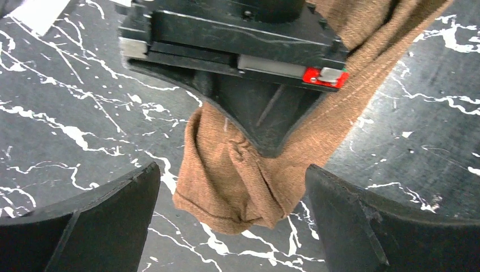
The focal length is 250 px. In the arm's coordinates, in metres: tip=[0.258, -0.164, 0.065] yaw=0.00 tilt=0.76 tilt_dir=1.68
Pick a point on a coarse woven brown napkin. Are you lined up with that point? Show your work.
Coarse woven brown napkin: at (240, 189)
Spot straight below the gripper: (236, 158)
Gap right in the picture ≈ 0.003 m
Gap up in the picture ≈ -0.025 m
Picture right, in the arm's axes = (cos(yaw), sin(yaw)) = (cos(0.00), sin(0.00)) = (1.000, 0.000)
Picture up, in the arm's axes = (-sin(yaw), cos(yaw)) = (0.000, 1.000)
Move = gap right · picture right + gap up · picture up = 0.003 · (1.000, 0.000) + (-0.025) · (0.000, 1.000) = (0.003, -0.025) m
Target = tip + move = (0.258, -0.164) + (0.003, -0.025) = (0.261, -0.189) m
Length of the move = √(0.003² + (-0.025)²) = 0.025 m
Lined up (within 0.02 m)? 0.025 ≥ 0.02, so no
